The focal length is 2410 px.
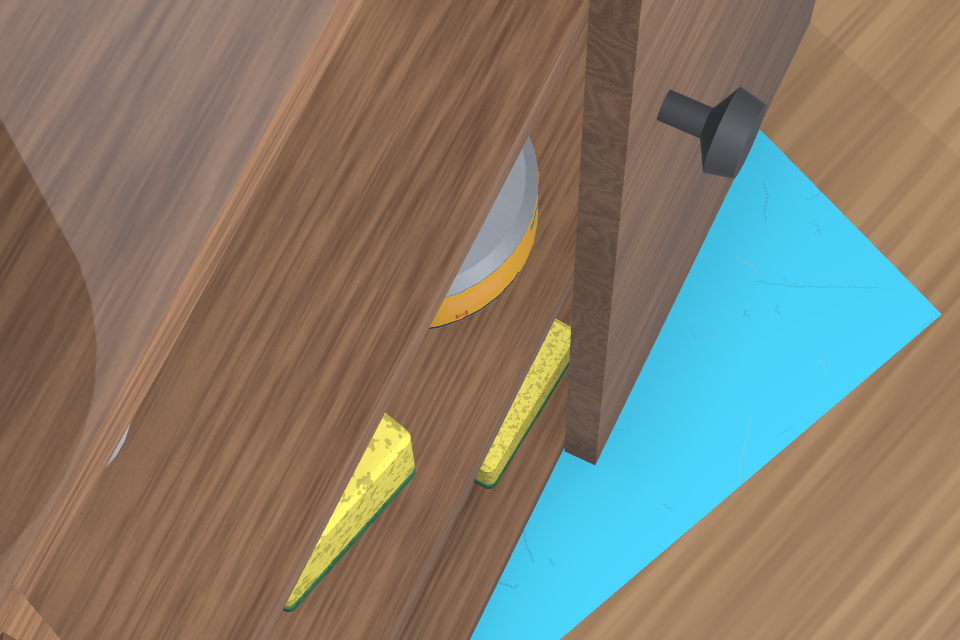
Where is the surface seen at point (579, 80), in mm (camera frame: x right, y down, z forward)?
(34, -81, 820)

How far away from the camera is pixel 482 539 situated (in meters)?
0.964

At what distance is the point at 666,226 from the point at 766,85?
149 millimetres

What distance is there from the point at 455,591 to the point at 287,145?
38.7cm

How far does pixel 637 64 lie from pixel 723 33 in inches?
5.95

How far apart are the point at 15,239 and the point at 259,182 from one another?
0.042 metres

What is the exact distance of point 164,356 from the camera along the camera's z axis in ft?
1.292

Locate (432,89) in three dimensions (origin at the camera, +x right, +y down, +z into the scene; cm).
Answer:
(-1.2, -5.8, 60.8)

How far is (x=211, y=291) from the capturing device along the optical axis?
0.590 metres

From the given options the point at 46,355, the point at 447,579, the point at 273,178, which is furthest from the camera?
the point at 447,579

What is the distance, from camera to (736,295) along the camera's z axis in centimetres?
101.2

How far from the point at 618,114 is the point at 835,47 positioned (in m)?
0.407

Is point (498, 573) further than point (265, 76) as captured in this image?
Yes

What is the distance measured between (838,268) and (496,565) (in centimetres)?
19.5

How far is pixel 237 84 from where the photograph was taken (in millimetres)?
396

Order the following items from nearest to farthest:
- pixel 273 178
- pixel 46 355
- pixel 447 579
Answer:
1. pixel 46 355
2. pixel 273 178
3. pixel 447 579

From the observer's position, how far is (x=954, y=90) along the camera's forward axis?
3.422 ft

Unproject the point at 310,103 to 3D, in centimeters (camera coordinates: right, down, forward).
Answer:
(-4.3, -5.5, 60.7)

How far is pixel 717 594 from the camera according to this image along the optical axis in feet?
3.182

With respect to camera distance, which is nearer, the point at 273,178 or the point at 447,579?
the point at 273,178

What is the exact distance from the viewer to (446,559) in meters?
0.962

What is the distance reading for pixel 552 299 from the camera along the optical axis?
31.23 inches
